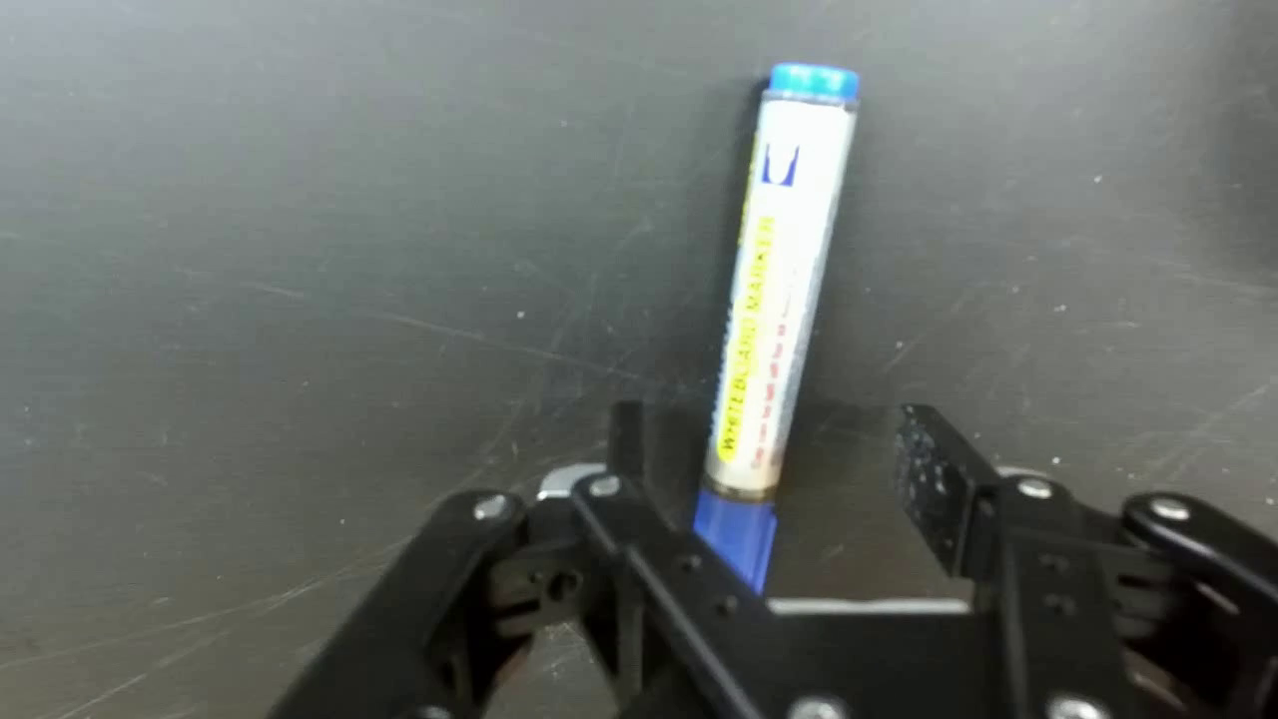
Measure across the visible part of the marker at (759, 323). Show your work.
True span ≈ 1.7 cm
Edge pixels: (728, 317), (811, 333)
Span in the image = sqrt((811 - 728)^2 + (333 - 317)^2) = 85 px
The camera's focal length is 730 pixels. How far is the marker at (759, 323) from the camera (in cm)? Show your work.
Distance = focal length * true span / span in the image = 730 * 1.7 / 85 = 14.6 cm
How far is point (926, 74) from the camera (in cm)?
15.4
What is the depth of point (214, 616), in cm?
19.9
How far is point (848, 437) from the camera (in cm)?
18.3
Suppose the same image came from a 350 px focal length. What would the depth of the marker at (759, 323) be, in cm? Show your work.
Distance = focal length * true span / span in the image = 350 * 1.7 / 85 = 7.0 cm
